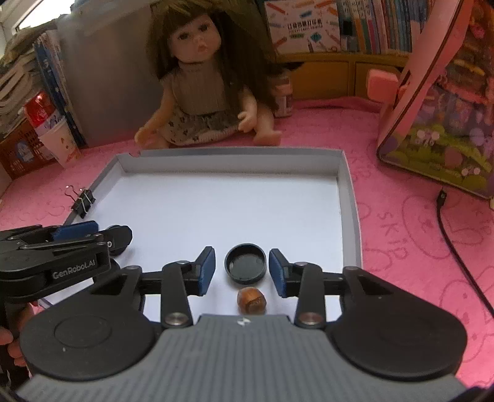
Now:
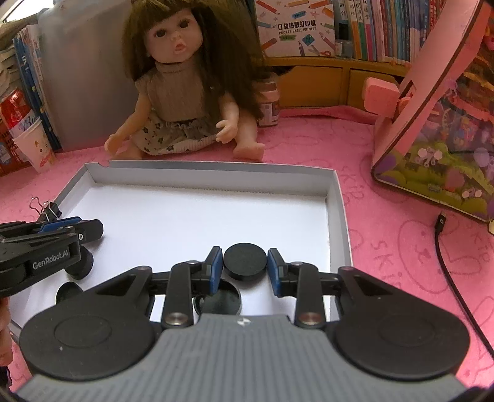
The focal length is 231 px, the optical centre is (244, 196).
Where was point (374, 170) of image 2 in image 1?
[379, 151]
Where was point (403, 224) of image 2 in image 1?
[407, 198]
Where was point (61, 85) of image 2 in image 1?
[85, 85]
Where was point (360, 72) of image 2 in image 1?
[365, 65]
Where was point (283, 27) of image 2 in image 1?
[292, 27]
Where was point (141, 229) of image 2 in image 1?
[173, 208]
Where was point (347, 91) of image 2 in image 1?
[354, 83]
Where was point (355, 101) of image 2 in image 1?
[361, 92]
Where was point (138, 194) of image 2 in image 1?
[168, 179]
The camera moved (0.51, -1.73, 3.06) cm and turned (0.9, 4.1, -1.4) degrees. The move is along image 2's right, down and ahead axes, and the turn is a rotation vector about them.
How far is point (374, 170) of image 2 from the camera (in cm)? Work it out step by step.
Same point in image 1: (379, 151)
Lens distortion: too large to triangulate
Estimated depth ≈ 21.3 cm
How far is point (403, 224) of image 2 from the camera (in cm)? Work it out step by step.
Same point in image 1: (407, 198)
Lens distortion: too large to triangulate
Estimated depth ≈ 18.4 cm
